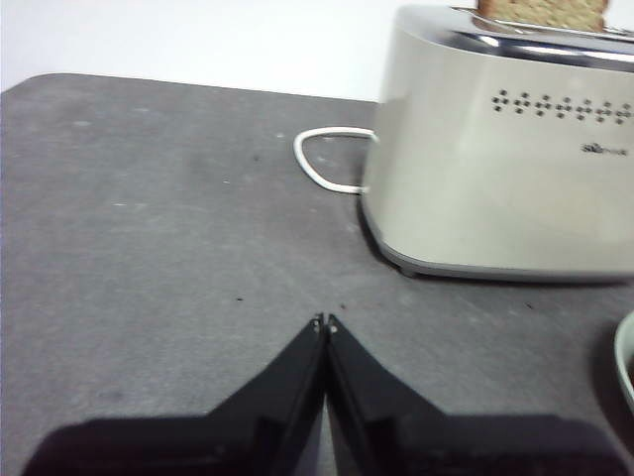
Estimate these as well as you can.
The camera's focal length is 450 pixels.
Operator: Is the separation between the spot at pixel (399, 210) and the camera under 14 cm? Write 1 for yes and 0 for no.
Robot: 0
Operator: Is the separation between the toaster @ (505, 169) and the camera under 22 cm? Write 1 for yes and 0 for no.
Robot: 0
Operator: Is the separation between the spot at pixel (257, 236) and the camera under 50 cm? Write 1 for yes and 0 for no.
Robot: 1
